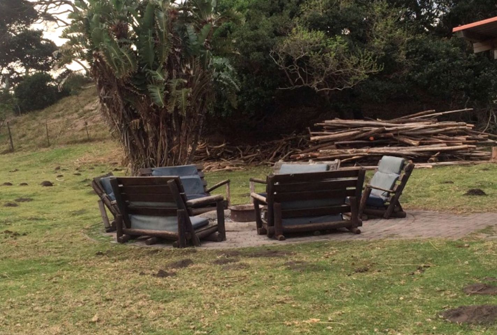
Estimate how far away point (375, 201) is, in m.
8.328
